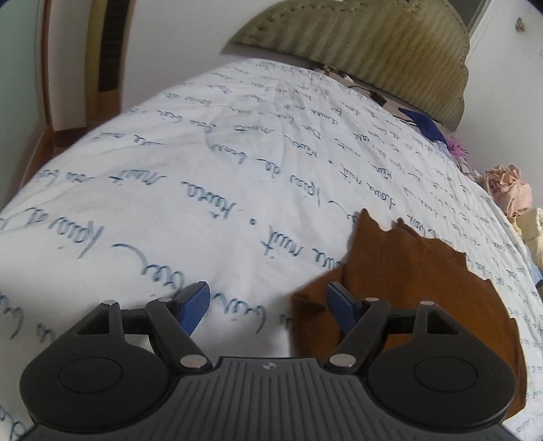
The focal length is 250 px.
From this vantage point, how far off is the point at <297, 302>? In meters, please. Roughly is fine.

0.17 meters

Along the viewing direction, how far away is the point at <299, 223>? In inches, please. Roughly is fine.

8 inches

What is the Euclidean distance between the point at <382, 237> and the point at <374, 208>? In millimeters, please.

50 millimeters

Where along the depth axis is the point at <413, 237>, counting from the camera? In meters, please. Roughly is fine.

0.27 meters

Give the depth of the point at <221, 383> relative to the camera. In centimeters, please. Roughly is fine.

5 centimeters

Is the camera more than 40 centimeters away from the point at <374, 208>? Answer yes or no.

no

